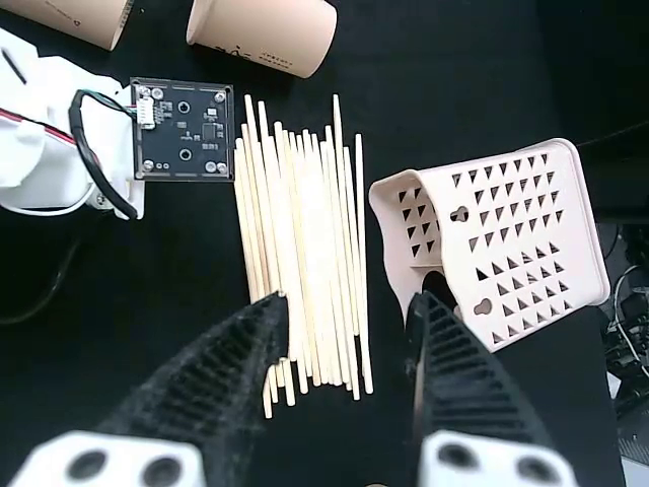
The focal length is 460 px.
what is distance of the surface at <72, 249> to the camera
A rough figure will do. 11 inches
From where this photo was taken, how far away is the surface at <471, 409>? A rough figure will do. 3 inches
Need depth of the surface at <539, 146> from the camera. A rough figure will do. 15 inches
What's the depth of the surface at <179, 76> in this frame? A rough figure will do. 13 inches
